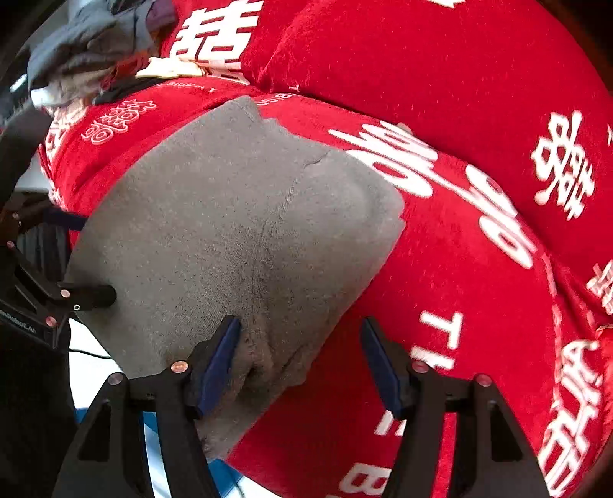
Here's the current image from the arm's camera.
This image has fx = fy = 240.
Input: How far is pixel 441,229 from me, looking through this camera?
Output: 215 mm
Input: How do pixel 286,205 and pixel 443,130 compare, which is closer to the camera?
Output: pixel 286,205
Input: What's the distance to pixel 276,95 from the camera position?
Output: 424 mm
Input: Range to pixel 404,108?
Output: 327 mm
Input: What distance separates pixel 405,157 from the camera?
Output: 298 mm
Input: What's the depth to pixel 354,73?
Output: 324 mm
